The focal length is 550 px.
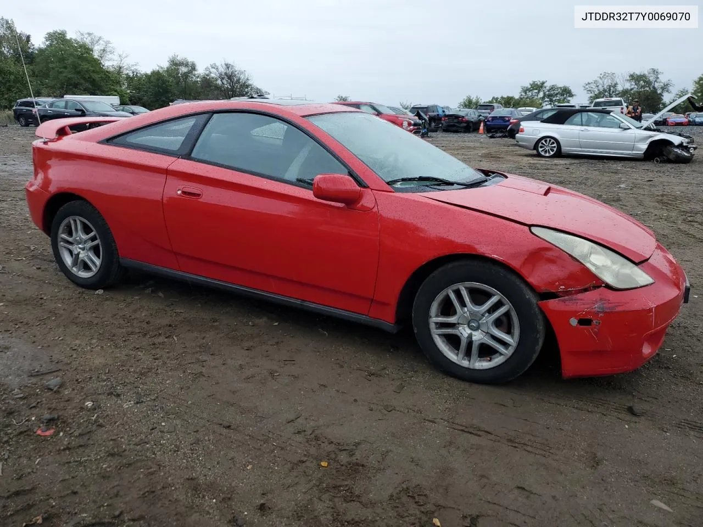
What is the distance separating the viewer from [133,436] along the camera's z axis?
250cm

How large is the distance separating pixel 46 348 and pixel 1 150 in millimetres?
13829

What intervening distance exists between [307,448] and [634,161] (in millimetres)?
14466

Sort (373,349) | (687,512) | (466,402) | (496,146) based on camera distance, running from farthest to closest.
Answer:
(496,146)
(373,349)
(466,402)
(687,512)

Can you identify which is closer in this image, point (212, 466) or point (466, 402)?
point (212, 466)

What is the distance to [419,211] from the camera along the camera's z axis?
301 cm

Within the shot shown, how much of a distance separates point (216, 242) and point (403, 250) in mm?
1259

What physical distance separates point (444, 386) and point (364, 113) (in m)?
2.15

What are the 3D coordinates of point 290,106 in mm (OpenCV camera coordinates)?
(-406, -1040, 3668)

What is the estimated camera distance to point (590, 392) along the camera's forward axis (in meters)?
3.02

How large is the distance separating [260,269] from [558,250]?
176 cm

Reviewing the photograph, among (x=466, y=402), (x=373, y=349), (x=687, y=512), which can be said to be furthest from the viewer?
(x=373, y=349)

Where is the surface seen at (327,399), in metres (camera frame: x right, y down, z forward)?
(-0.12, 0.70, 2.87)

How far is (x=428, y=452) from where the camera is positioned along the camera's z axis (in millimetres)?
2455

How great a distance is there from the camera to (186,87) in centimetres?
6031

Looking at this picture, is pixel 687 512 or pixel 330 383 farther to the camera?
pixel 330 383

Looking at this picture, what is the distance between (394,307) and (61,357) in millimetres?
1953

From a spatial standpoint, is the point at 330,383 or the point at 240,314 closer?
the point at 330,383

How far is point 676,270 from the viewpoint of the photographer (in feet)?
10.3

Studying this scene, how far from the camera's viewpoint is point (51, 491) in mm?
2154

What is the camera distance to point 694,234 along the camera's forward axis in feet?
21.2

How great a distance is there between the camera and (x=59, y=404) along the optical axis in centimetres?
273

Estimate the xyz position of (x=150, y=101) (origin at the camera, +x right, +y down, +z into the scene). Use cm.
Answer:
(-2137, -1723, 5869)
